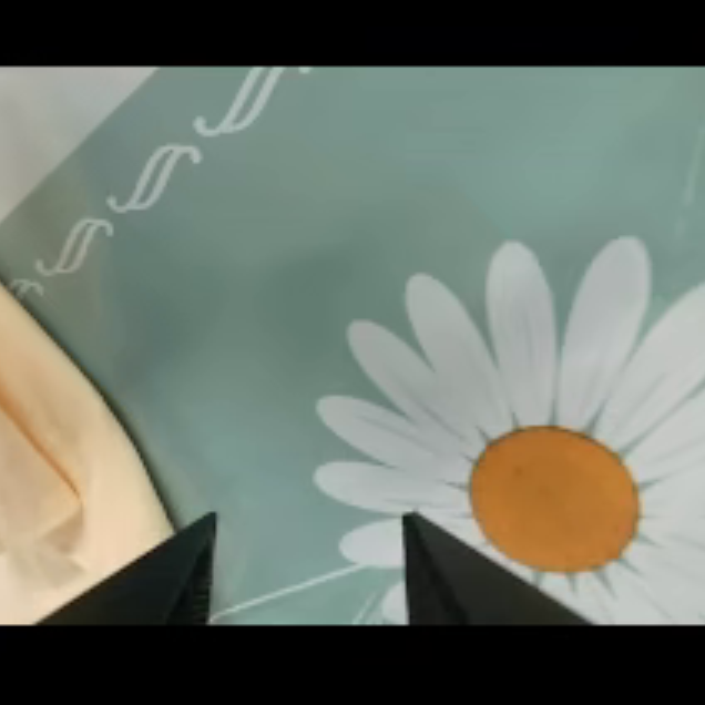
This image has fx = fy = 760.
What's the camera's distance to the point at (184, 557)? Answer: around 158 mm
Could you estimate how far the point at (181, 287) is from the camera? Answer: around 214 mm
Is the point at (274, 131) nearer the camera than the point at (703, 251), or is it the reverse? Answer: the point at (703, 251)
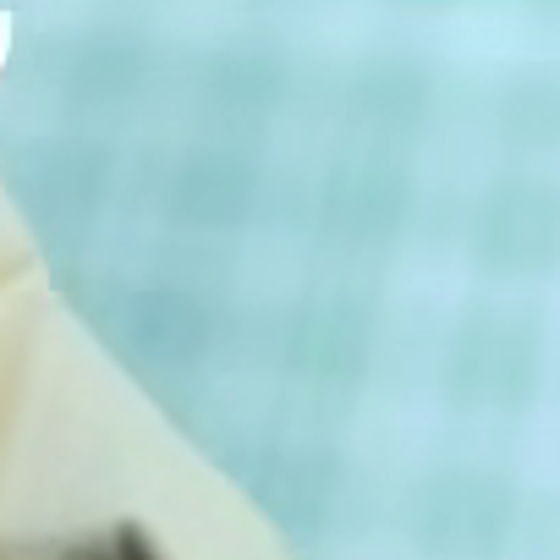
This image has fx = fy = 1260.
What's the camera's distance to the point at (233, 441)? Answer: around 590 mm
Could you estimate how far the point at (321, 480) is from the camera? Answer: around 575 mm
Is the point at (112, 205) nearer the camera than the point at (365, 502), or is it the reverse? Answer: the point at (365, 502)
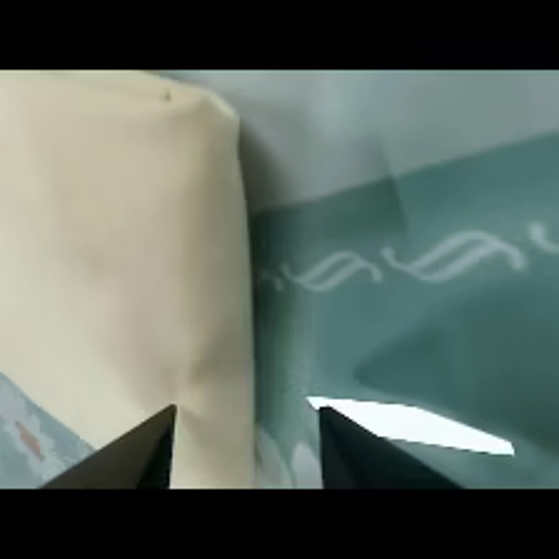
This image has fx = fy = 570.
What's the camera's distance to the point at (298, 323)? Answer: around 190 mm
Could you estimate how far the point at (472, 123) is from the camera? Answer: around 121 mm
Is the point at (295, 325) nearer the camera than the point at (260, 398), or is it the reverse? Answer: the point at (295, 325)
